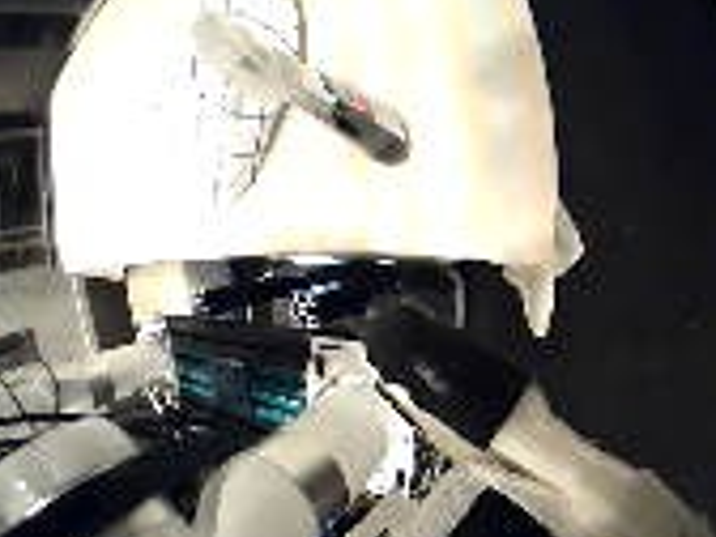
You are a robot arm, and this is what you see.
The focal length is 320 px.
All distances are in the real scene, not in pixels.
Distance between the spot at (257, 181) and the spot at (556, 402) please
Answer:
Just about 933 mm.
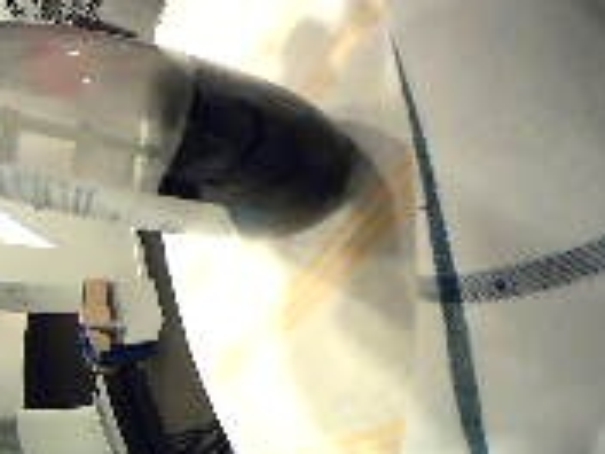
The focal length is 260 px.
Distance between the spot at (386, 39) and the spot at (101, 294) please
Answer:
Just about 2593 mm.
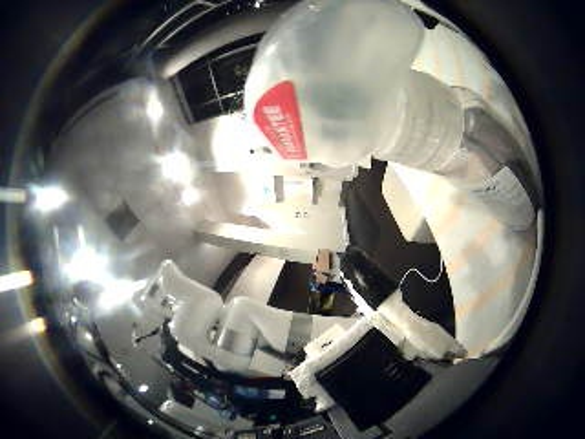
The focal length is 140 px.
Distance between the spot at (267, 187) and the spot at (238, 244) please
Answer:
Just about 1507 mm.
